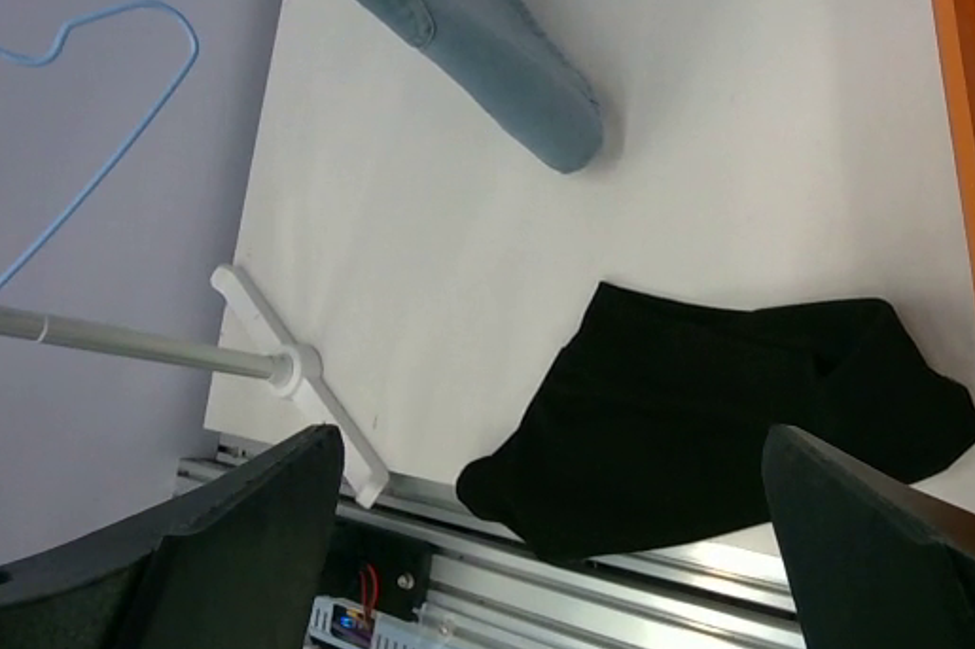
**Question:** what side of the black garment located at (635, 453) is the gripper on, horizontally speaking, in this image?
**Answer:** Left

**Question:** Does a forward translation of 44 cm leave the gripper's fingertips short of the point level with the black garment located at (635, 453)? Return a boolean.
**Answer:** False

